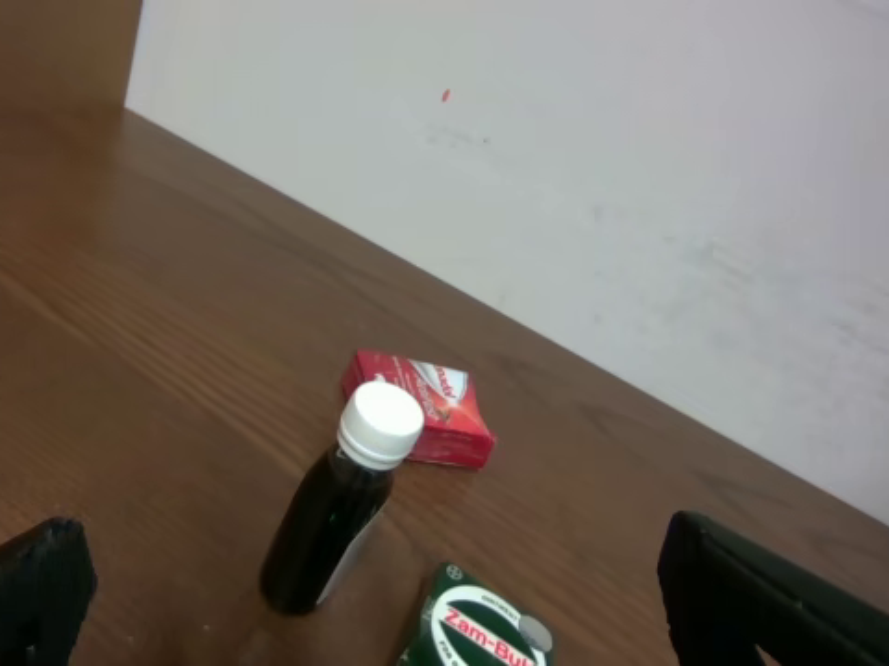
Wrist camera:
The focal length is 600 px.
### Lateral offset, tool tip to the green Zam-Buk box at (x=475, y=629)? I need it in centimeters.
5.0 cm to the right

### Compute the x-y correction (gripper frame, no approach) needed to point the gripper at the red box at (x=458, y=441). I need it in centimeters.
6.0 cm to the right; 15.3 cm down

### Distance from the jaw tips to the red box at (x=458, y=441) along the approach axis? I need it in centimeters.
~23.7 cm

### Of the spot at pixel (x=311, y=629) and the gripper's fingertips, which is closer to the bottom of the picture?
the spot at pixel (x=311, y=629)

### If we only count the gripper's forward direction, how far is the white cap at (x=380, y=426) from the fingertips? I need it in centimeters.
~11.1 cm

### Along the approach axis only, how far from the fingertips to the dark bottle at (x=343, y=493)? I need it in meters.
~0.109 m

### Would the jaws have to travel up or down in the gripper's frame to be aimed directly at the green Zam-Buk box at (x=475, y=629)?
down

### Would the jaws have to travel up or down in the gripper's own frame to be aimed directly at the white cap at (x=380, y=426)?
down

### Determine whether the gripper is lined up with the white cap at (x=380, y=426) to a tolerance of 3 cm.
no

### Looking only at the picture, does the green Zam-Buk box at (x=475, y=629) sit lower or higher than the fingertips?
lower

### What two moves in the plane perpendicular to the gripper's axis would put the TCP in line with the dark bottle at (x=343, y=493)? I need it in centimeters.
0.6 cm to the left; 8.3 cm down

